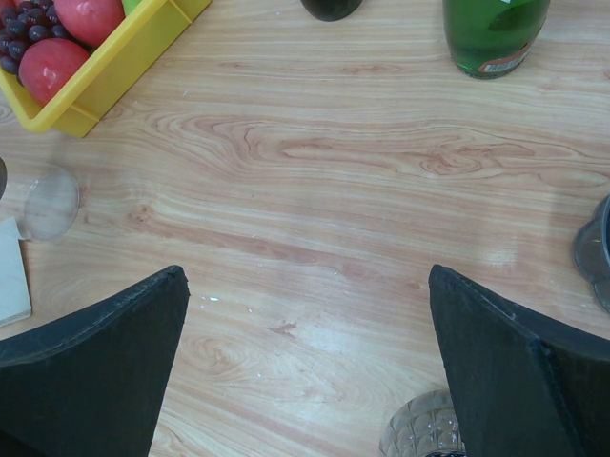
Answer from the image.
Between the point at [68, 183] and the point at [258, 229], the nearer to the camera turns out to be the point at [258, 229].
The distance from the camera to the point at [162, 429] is 36.3 centimeters.
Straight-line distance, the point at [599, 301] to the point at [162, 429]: 36.2 centimeters.
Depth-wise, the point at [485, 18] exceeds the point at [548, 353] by 18.0 centimeters.
